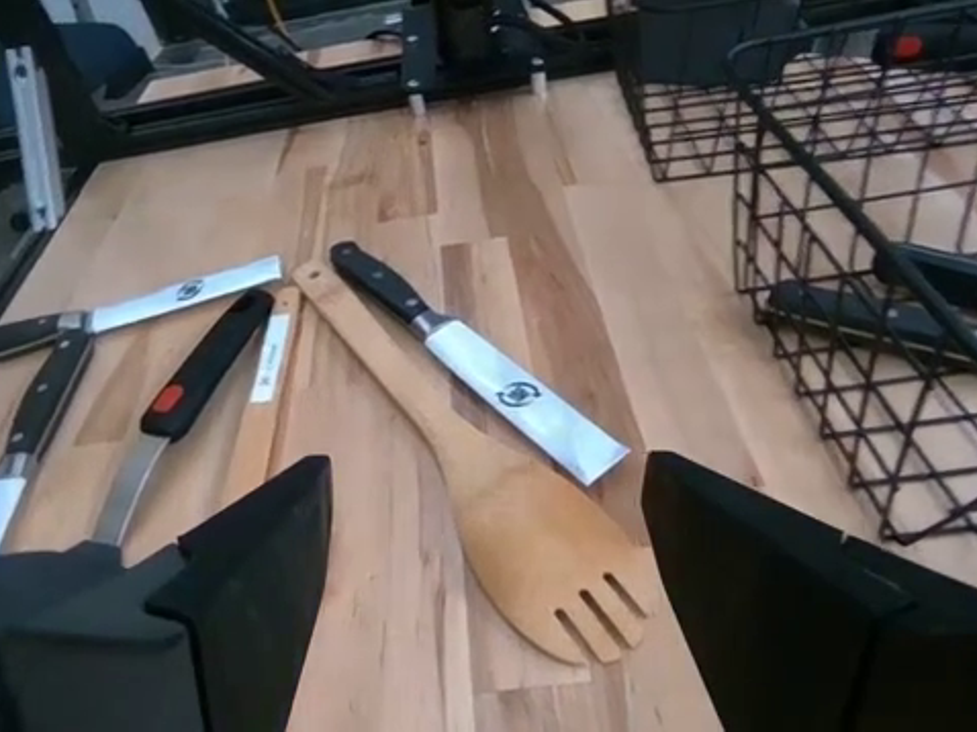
the pale slotted wooden spatula at (556, 565) relative to gripper: 3.8 cm to the right / 11.6 cm down / 12.8 cm forward.
tool tip to the black-handled knife at (180, 401): 27.5 cm.
